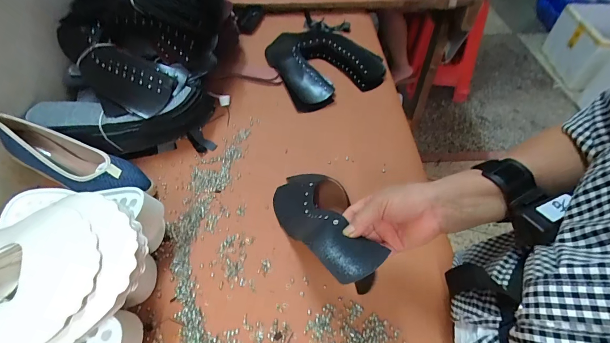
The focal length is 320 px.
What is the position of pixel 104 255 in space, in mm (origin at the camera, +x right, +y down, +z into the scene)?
(-215, 90, 343)

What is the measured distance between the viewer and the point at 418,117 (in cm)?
131.2

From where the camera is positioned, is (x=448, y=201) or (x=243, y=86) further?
(x=243, y=86)

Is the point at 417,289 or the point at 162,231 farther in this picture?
the point at 162,231

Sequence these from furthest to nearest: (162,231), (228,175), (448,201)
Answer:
(228,175) → (162,231) → (448,201)

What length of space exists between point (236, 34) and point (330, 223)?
2.085 feet

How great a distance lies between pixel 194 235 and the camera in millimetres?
502

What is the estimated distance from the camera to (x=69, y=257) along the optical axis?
344mm

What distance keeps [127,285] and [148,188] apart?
22.5cm

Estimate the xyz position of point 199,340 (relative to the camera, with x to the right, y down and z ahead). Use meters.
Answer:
(-0.135, 0.215, 0.406)

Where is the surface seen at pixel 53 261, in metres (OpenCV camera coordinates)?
(-0.273, 0.097, 0.346)

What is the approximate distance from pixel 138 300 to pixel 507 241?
1.594 ft

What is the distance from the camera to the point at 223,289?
0.450m

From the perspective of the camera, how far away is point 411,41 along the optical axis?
4.840 feet

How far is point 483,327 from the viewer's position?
0.316 metres

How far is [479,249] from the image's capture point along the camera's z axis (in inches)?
15.65

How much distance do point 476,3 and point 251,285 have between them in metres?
0.937

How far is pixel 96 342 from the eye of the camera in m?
0.354

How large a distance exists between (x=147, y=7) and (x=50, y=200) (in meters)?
0.389

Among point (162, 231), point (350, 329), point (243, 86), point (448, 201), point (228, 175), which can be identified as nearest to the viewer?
point (448, 201)

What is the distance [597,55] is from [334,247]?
184.1cm

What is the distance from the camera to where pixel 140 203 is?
1.440ft

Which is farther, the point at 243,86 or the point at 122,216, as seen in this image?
the point at 243,86
